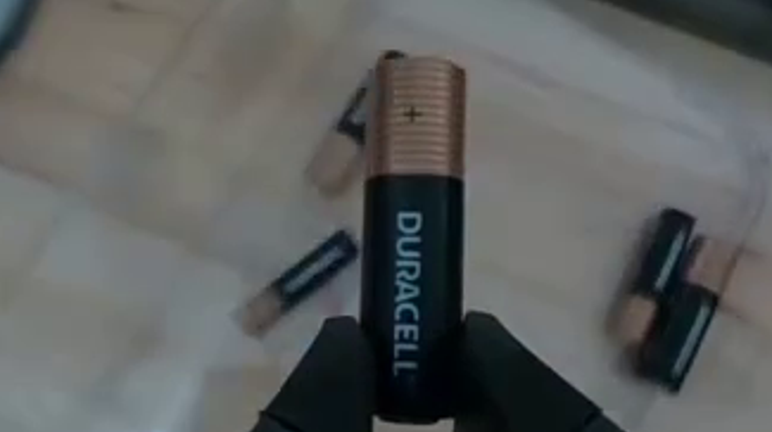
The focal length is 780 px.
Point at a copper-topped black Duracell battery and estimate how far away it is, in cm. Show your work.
Location: (416, 131)
Endpoints: (410, 421), (415, 58)
Span in pixels = sqrt((415 - 410)^2 + (421 - 58)^2) = 363 px
True span ≈ 4.7 cm
Depth = focal length * true span / span in pixels = 780 * 4.7 / 363 = 10.1 cm
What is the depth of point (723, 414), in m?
0.23
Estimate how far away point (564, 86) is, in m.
0.25
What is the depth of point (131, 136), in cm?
25.3
